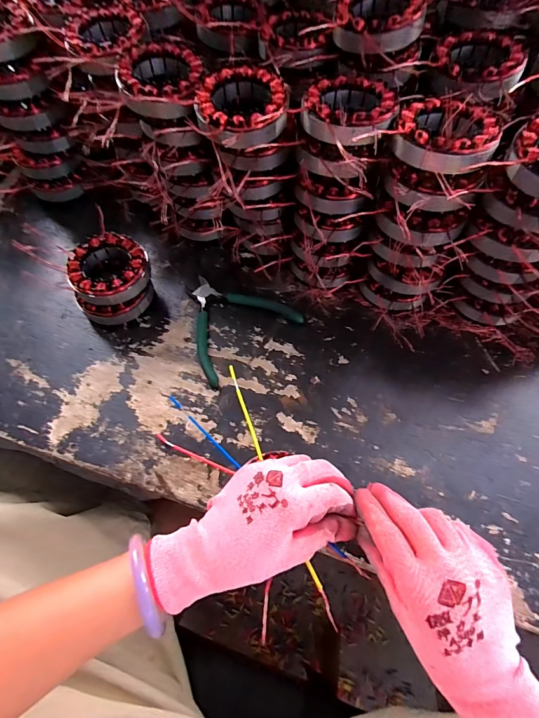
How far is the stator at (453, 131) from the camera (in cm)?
30.8
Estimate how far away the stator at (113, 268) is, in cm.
40.8
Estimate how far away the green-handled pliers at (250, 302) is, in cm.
43.3
